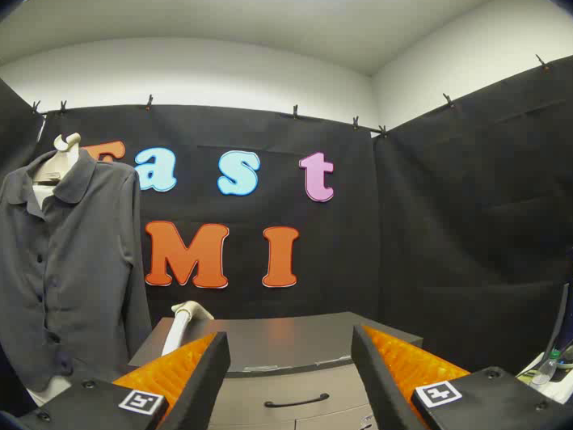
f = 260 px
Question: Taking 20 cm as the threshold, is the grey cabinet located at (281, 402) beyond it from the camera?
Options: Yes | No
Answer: Yes

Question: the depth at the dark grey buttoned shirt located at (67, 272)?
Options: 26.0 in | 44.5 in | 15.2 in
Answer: 15.2 in

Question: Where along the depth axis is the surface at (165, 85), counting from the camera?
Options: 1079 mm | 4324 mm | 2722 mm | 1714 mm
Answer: 1714 mm

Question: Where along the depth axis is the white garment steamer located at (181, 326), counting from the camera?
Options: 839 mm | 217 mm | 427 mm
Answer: 427 mm

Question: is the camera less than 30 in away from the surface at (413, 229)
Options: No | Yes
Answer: No

